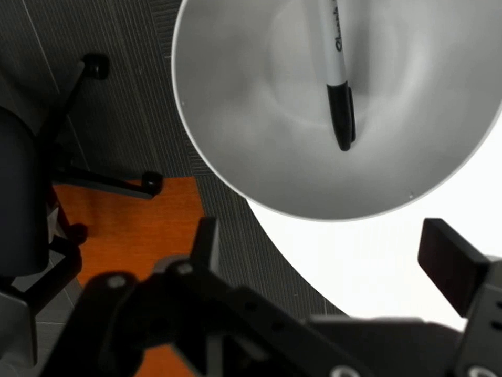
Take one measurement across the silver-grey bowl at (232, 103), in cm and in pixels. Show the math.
Actual size: about 16.9 cm
Opposite edges: (178, 109), (501, 109)
Apparent size = 501 - 178 = 323 px
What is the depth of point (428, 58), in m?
0.230
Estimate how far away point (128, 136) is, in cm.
114.8
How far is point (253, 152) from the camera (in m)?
0.259
